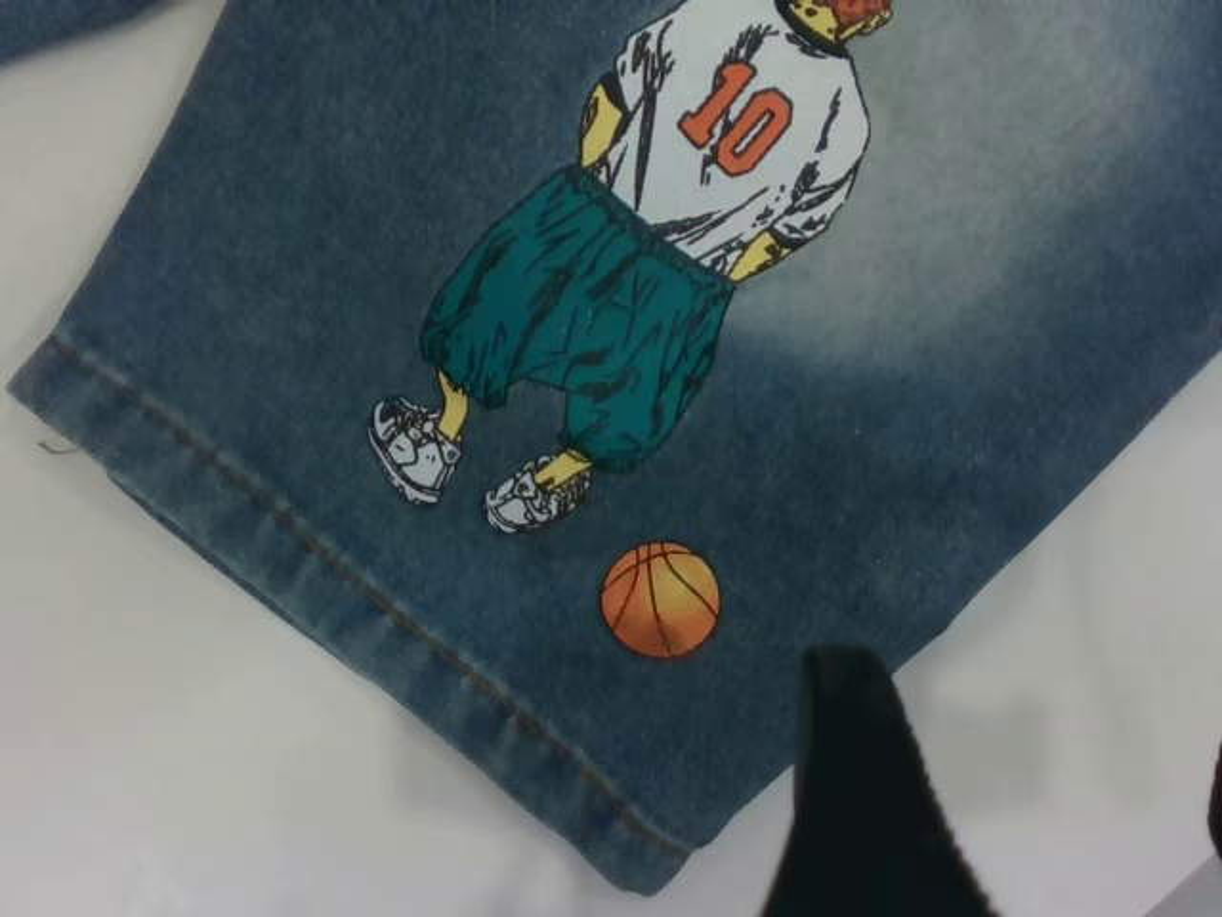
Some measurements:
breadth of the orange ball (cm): 3
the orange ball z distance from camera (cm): 28
